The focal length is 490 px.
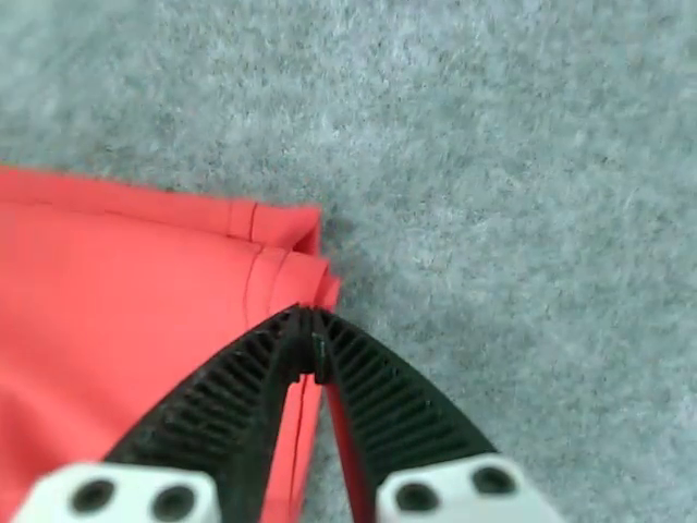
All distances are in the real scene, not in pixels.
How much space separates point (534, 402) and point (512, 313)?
4.0 cm

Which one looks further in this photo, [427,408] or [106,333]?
[106,333]

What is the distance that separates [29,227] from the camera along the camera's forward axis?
0.15 meters

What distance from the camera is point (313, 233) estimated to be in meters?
0.15

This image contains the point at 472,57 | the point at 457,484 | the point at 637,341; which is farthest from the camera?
the point at 637,341

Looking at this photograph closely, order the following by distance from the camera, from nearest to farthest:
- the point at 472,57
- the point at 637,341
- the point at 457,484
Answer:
the point at 457,484
the point at 472,57
the point at 637,341

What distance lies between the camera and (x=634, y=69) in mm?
154

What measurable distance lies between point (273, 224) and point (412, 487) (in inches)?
3.56

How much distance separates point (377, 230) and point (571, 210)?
65 millimetres

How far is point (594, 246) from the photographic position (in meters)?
0.17

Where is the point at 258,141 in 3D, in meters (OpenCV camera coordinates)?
(-0.026, -0.036, 0.155)

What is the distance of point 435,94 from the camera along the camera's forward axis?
15.3 centimetres

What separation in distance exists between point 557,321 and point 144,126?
154mm

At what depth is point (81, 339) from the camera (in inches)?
6.14

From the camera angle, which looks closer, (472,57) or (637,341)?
(472,57)

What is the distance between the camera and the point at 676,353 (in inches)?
7.25

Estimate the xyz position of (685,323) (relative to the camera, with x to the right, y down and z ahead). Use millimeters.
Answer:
(125, 25, 180)

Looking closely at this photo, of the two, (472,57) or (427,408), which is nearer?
(427,408)

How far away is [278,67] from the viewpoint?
5.84 inches

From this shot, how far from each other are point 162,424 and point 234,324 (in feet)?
0.20

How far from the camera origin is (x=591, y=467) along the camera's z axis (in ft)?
0.66

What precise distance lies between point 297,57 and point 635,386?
17.0 centimetres

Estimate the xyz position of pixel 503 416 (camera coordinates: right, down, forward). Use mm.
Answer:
(62, 62, 192)
